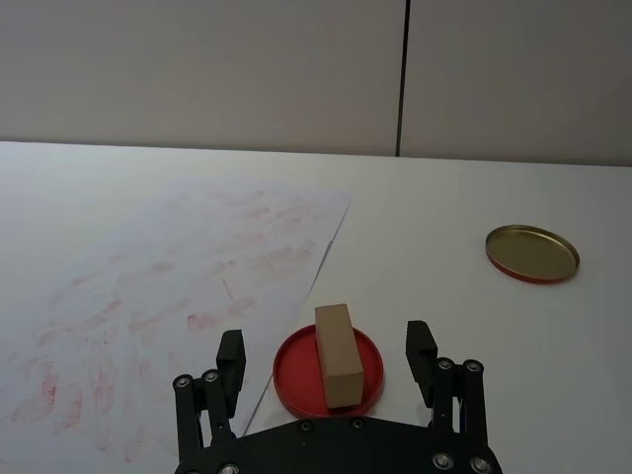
> What is the distance between the camera and the point at (x=191, y=30)?
[A] 0.62 metres
[B] 0.31 metres
[C] 0.44 metres
[C] 0.44 metres
> Estimate how far from the lens the point at (x=584, y=325) is.
[A] 0.17 metres
[B] 0.27 metres
[B] 0.27 metres
> how far away is the point at (x=27, y=22) from the camera in this shot
[A] 0.91 metres
[B] 0.48 metres
[C] 3.26 metres
[D] 1.72 metres
[B] 0.48 metres
> Which is closer to where the photo was taken from, the point at (x=366, y=23) or the point at (x=226, y=148)?
[A] the point at (x=366, y=23)
[B] the point at (x=226, y=148)
[A] the point at (x=366, y=23)
> What's the distance from my viewpoint to the point at (x=227, y=217)?
[A] 0.09 metres
[B] 0.19 metres
[C] 0.05 metres
[D] 0.37 metres
[D] 0.37 metres
